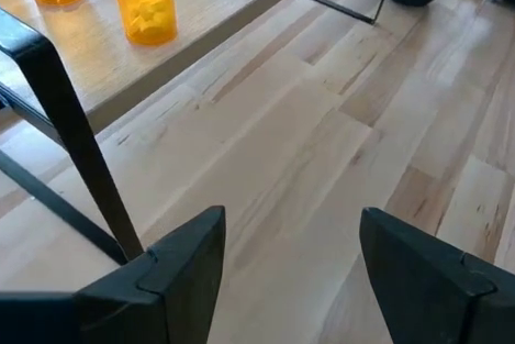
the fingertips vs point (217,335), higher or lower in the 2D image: higher
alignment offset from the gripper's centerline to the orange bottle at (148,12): left: 6.0 centimetres; up: 6.4 centimetres
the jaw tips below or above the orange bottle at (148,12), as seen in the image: below
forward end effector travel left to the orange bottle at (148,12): 6.3 centimetres
